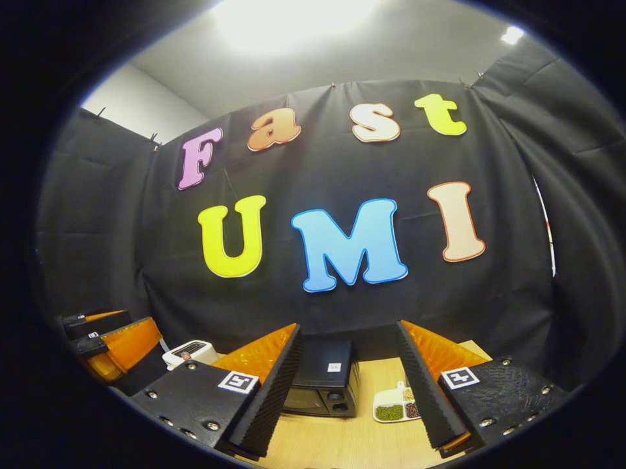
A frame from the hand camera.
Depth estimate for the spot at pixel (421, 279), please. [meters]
Roughly 0.599 m.
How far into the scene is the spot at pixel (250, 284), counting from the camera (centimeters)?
Roughly 72.3 cm.
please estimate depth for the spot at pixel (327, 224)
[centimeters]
Roughly 68.5 cm.
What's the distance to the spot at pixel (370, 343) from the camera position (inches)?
Roughly 24.4 in.
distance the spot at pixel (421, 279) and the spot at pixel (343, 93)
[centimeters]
Roughly 97.4 cm.
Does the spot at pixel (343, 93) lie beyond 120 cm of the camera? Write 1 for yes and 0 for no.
0
